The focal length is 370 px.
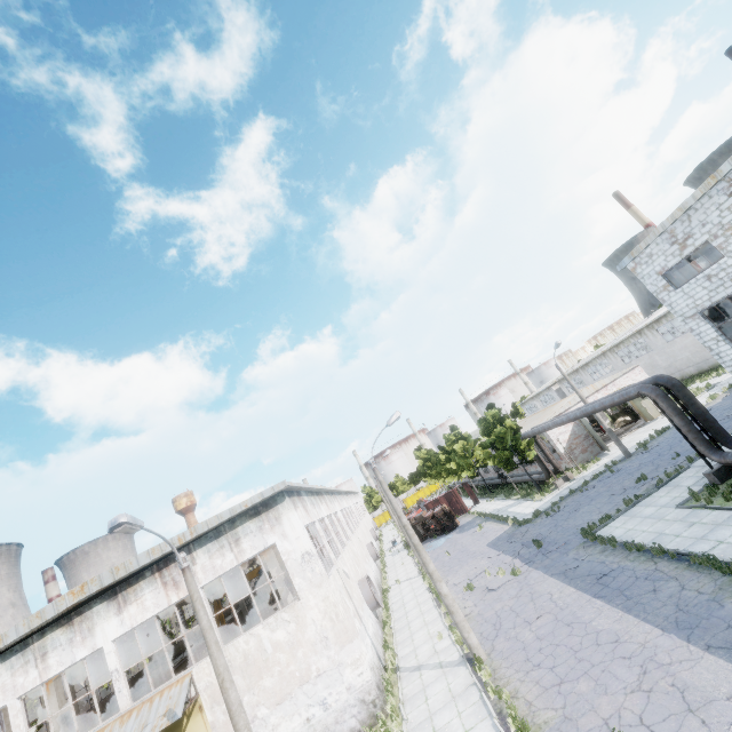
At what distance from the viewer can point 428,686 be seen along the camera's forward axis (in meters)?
15.0

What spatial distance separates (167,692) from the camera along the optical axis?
1480 cm

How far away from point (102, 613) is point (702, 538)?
24.9 m

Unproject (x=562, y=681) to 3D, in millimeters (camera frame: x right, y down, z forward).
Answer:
(6025, 9679, 11242)

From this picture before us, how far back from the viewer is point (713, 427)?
56.2 ft

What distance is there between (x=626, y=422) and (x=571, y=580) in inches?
1241

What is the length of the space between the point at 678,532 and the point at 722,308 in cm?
1241

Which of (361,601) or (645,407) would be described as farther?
(645,407)

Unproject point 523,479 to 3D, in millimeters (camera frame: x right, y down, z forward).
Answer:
(16543, 11971, 38500)

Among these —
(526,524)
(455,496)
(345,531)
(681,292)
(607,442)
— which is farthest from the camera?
(455,496)

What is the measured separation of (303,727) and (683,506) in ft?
61.9

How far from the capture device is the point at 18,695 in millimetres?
15227

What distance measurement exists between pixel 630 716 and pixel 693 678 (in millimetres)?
1789

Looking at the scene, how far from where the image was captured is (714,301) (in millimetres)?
17578

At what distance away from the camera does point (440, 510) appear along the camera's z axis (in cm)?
4078

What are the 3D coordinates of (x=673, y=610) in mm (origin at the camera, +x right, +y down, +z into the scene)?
(9538, 7584, 11367)

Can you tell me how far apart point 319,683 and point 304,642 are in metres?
1.58

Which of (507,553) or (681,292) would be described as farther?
(507,553)

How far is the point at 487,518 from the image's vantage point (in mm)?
36500

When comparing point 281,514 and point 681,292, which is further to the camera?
point 681,292

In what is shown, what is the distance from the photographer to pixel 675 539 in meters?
14.9

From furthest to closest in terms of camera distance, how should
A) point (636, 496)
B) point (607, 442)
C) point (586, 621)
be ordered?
point (607, 442)
point (636, 496)
point (586, 621)

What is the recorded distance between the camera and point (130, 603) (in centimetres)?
1620
